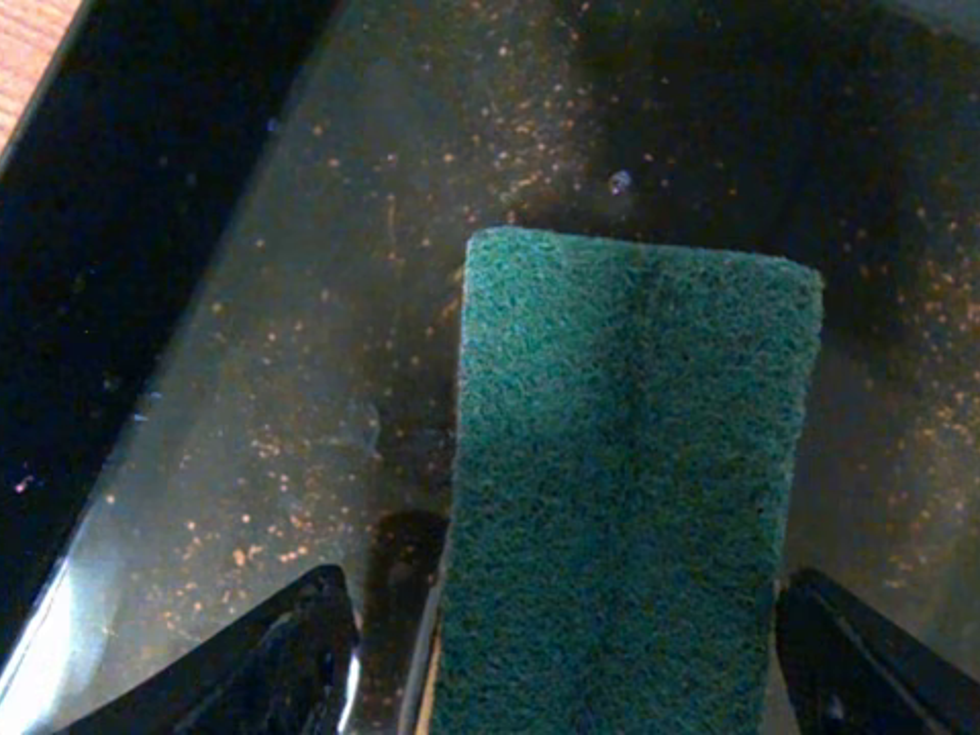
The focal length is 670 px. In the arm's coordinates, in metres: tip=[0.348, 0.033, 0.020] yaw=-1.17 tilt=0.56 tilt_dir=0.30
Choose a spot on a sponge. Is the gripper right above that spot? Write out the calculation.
Sponge: at (625, 450)
Spot straight below the gripper: (558, 603)
Offset right in the picture ~ 0.009 m
Offset up in the picture ~ 0.022 m
Picture right, in the arm's axes = (cos(yaw), sin(yaw)) = (cos(-1.17), sin(-1.17)) = (0.390, -0.921)
Picture up, in the arm's axes = (-sin(yaw), cos(yaw)) = (0.921, 0.390)
Move = offset right * picture right + offset up * picture up = 0.009 * (0.390, -0.921) + 0.022 * (0.921, 0.390) = (0.024, 0.000) m
Target = tip + move = (0.348, 0.033) + (0.024, 0.000) = (0.372, 0.033) m
Distance to move = sqrt(0.024**2 + 0.000**2) = 0.024 m
Lined up (within 0.02 m)? 0.024 >= 0.02, so no
